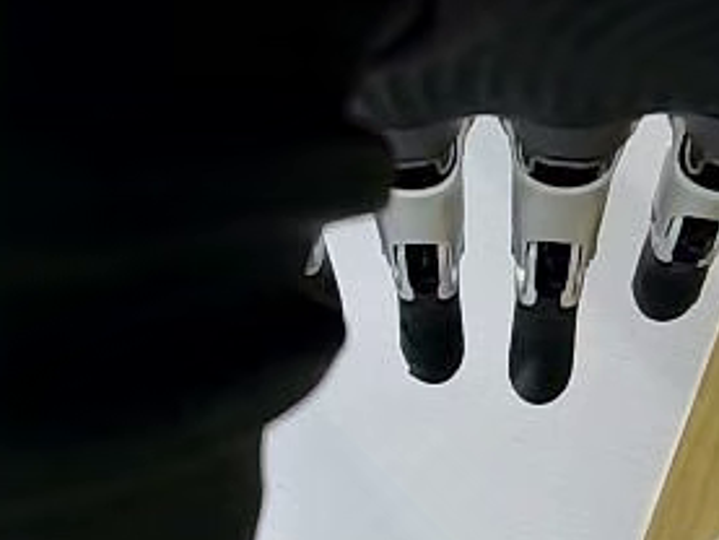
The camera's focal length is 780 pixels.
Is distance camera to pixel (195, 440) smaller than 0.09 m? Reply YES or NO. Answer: YES
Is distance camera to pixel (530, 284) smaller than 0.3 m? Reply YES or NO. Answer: YES
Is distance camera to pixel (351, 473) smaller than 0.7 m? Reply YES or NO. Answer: YES
